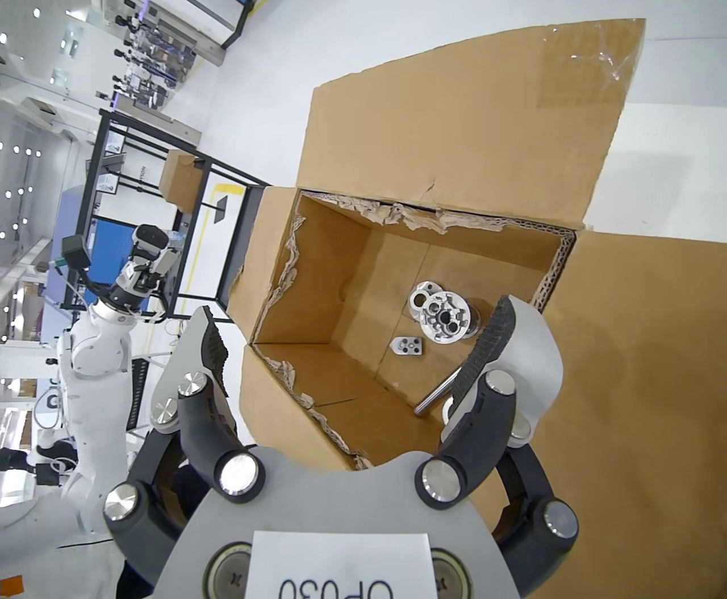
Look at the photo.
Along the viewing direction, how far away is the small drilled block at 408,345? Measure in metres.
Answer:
0.387
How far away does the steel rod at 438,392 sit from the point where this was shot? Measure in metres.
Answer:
0.344
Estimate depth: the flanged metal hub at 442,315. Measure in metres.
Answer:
0.316
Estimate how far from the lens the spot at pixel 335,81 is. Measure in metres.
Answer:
0.302
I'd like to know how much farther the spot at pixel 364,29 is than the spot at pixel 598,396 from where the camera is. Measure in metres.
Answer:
1.479
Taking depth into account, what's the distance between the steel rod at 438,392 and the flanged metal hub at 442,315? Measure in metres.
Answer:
0.108
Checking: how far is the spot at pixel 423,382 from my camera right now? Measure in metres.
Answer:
0.369
